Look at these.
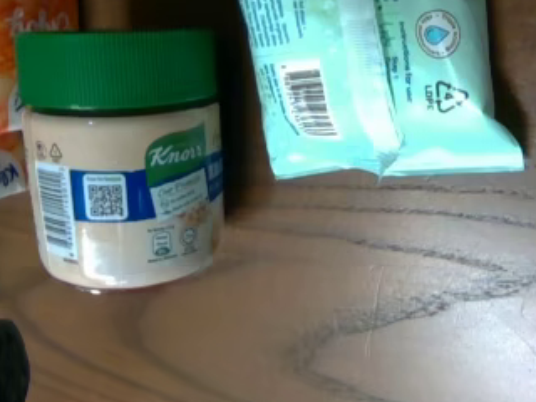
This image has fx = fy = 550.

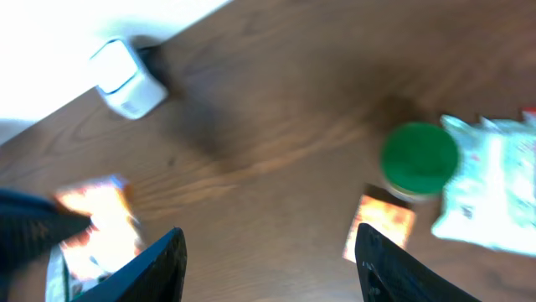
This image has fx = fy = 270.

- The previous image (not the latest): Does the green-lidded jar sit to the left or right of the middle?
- Left
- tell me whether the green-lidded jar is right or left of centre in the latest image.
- Right
